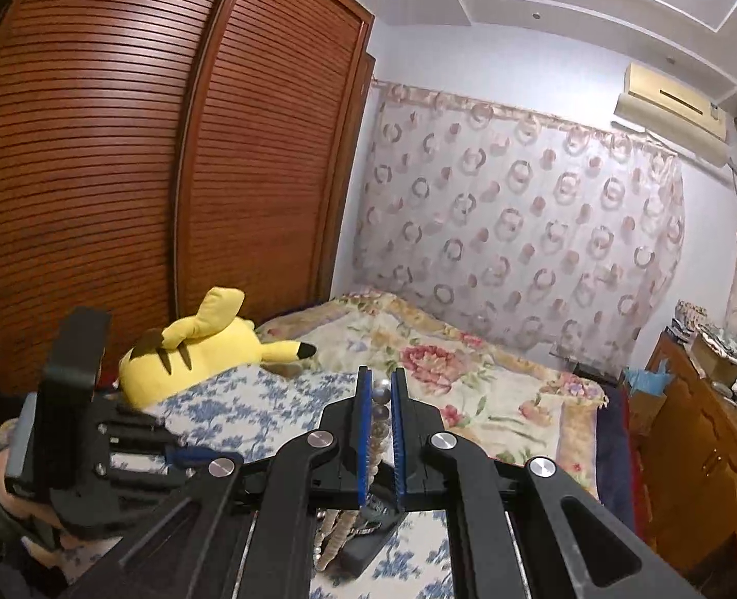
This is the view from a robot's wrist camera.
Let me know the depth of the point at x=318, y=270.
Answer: About 151 centimeters.
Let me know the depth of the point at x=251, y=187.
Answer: About 99 centimeters.
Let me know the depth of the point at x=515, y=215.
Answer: About 183 centimeters.
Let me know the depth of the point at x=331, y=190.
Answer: About 136 centimeters.
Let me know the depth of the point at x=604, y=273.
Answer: About 159 centimeters.
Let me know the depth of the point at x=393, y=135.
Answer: About 209 centimeters.
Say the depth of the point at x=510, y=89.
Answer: About 163 centimeters.
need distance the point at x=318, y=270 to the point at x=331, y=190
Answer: About 39 centimeters.
